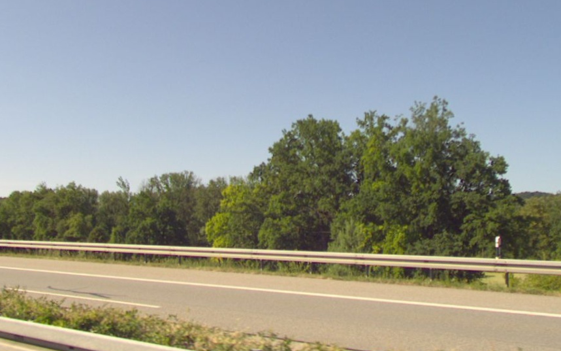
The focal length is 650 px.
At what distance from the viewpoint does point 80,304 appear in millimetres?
13654

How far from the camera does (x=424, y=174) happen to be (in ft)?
251

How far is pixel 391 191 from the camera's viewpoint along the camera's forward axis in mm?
77967

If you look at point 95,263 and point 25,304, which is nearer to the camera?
point 25,304

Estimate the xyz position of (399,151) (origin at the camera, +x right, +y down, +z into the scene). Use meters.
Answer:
(14.31, -2.67, 80.47)

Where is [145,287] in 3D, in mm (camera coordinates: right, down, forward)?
(-3581, 2908, 16979)

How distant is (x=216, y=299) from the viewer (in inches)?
568

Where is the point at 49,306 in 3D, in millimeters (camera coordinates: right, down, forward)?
(-4951, 2716, 13520)

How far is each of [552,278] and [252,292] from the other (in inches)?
326

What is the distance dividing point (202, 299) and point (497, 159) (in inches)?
2806

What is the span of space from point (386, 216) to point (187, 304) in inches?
2548

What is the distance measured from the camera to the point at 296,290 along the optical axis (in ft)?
53.0

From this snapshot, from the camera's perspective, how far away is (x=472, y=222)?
7345 cm

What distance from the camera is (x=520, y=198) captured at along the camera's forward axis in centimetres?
7670

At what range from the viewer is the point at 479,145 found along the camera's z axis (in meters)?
80.4

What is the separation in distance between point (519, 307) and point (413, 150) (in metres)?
68.9

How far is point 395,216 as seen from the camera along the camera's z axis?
251ft

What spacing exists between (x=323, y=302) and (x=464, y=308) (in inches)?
112

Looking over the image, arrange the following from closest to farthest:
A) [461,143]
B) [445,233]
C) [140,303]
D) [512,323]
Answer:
[512,323] < [140,303] < [445,233] < [461,143]

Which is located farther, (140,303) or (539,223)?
(539,223)

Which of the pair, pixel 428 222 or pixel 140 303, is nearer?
pixel 140 303

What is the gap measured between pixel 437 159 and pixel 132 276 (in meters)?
63.5

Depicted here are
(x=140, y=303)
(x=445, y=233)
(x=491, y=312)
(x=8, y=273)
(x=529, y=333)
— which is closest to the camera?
(x=529, y=333)
